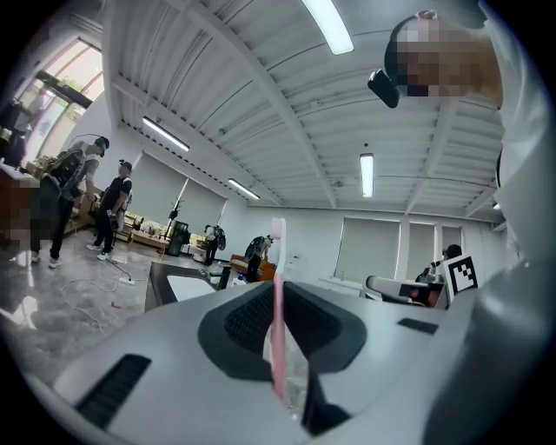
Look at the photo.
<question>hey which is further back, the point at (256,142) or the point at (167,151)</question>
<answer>The point at (167,151)</answer>
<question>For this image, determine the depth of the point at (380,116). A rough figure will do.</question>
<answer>1.1 m</answer>
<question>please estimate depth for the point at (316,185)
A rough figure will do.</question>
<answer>3.2 m</answer>
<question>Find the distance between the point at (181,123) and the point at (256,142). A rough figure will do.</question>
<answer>1.6 m</answer>
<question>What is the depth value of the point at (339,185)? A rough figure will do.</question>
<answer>2.3 m</answer>
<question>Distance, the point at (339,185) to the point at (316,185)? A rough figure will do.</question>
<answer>1.0 m</answer>
